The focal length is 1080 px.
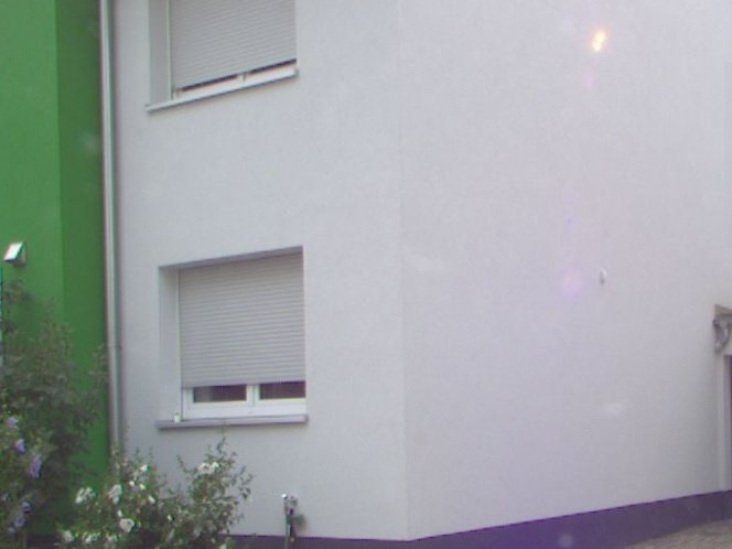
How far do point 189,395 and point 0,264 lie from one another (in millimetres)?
2036

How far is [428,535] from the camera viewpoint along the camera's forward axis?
8037 mm

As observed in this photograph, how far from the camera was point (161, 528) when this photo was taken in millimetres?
7331

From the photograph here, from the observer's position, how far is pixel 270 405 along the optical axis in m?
9.25

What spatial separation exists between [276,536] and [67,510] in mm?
1798

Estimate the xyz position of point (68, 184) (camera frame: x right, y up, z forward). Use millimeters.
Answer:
(-2478, 684, 9911)

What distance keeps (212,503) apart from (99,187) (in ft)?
12.0

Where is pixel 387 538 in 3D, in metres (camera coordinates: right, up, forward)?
(0.16, -1.90, 7.99)

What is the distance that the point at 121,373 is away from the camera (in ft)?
32.6

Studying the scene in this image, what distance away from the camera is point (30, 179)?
10190 mm

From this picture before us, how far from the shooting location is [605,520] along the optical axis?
1032cm

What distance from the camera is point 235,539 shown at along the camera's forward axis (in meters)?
7.78

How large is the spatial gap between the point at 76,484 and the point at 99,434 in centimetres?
173

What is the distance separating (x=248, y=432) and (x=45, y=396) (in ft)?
5.28

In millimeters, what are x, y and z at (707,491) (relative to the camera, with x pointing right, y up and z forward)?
(4118, -2492, 12489)

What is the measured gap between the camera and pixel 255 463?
896cm

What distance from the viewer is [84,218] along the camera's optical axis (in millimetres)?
9966

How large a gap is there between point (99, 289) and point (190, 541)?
335 centimetres
